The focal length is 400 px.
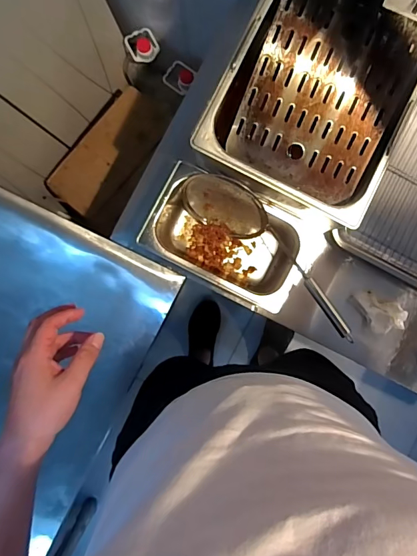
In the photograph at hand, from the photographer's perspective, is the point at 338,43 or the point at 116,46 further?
the point at 116,46

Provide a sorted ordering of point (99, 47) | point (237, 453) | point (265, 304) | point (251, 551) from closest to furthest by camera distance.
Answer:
point (251, 551) → point (237, 453) → point (265, 304) → point (99, 47)

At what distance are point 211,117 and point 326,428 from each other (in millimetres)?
414

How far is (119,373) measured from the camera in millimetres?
786

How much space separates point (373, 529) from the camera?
0.229 metres

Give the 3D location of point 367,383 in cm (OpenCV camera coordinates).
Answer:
(62.3, 40.0, 152.5)

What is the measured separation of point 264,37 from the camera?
1.754 ft

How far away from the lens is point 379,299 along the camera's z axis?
0.760 metres

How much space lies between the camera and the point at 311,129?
21.75 inches

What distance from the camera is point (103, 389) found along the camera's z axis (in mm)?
783

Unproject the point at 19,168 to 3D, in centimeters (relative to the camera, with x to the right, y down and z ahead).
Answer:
(-49.0, -29.8, 111.0)

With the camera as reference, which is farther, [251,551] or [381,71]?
[381,71]

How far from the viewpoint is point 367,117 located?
0.526m

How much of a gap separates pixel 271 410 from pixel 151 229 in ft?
1.241

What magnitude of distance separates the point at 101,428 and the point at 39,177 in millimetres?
767

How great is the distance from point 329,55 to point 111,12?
0.946 metres

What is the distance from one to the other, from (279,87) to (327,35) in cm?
9.2

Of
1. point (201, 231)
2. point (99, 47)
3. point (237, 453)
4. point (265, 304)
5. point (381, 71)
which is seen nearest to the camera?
point (237, 453)

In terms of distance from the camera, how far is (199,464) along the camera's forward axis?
0.336 meters

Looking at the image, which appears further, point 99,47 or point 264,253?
point 99,47

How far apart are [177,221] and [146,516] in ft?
1.737

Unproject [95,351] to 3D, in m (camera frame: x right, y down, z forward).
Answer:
(-0.127, 0.082, 0.496)

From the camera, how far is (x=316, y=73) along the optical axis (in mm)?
527
